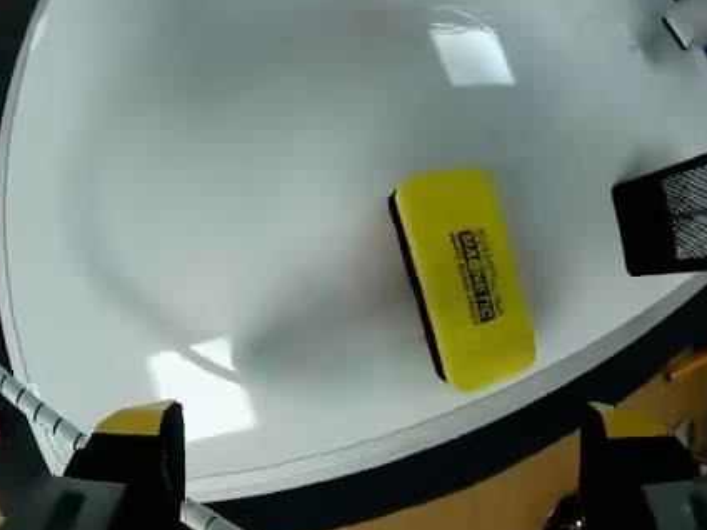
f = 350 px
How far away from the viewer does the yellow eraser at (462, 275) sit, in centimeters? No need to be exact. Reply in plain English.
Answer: The z-distance from the camera to the yellow eraser at (462, 275) is 16cm.
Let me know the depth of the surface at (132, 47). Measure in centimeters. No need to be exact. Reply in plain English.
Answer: The surface at (132, 47) appears at a camera distance of 17cm.
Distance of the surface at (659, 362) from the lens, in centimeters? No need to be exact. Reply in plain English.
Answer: Measured from the camera, the surface at (659, 362) is 21cm away.
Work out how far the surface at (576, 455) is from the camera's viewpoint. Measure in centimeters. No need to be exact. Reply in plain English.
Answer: The distance between the lens and the surface at (576, 455) is 101cm.
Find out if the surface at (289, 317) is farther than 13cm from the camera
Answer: Yes
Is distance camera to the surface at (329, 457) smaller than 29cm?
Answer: Yes
